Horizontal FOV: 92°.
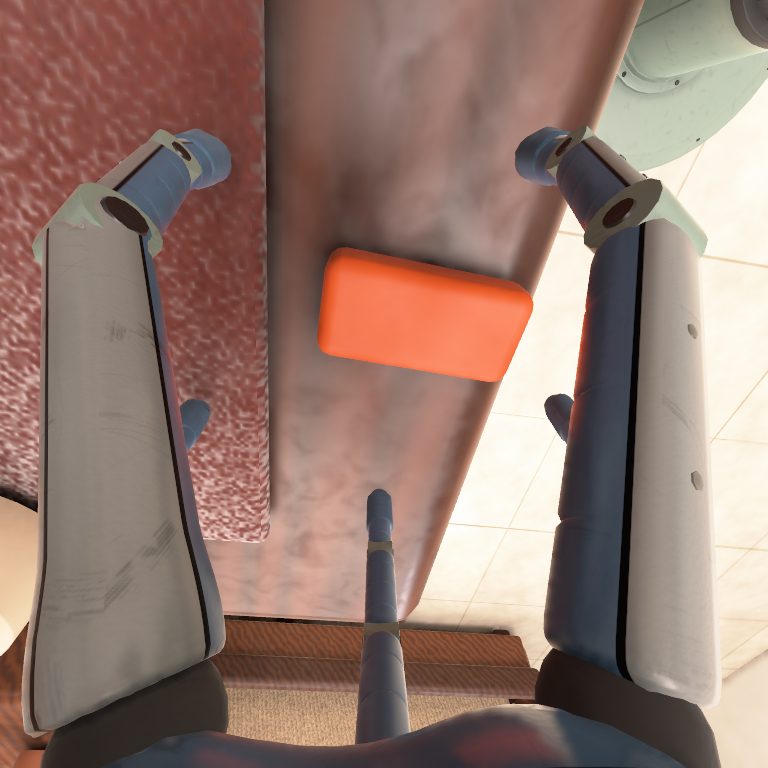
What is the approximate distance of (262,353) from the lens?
192 mm

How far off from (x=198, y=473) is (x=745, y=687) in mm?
3784

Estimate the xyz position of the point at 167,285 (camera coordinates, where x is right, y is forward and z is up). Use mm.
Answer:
(-99, 169, 45)

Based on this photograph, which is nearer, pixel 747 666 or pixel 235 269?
pixel 235 269

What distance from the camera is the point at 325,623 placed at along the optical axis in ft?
6.65

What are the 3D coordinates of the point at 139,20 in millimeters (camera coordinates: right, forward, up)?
(-81, 123, 121)

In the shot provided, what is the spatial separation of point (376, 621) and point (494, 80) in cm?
22.2

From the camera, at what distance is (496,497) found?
1.52 m

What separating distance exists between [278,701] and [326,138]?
7.341 ft

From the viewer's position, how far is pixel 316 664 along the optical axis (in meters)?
1.72

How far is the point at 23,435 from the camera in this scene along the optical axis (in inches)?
8.36

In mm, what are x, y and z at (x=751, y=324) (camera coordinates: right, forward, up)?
(1132, 1139, 183)

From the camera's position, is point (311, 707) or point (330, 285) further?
point (311, 707)

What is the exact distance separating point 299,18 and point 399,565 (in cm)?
35.2

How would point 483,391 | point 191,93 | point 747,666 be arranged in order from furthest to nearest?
point 747,666
point 483,391
point 191,93

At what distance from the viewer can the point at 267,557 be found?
31.3 cm

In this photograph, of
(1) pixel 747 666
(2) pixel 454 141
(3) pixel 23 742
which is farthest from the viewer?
(1) pixel 747 666

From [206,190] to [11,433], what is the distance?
0.19 m

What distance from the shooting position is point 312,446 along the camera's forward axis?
0.25m

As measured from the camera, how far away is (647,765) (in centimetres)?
2.5

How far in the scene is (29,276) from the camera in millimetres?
166

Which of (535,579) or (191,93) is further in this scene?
(535,579)

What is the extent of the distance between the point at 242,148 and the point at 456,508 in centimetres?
158.1
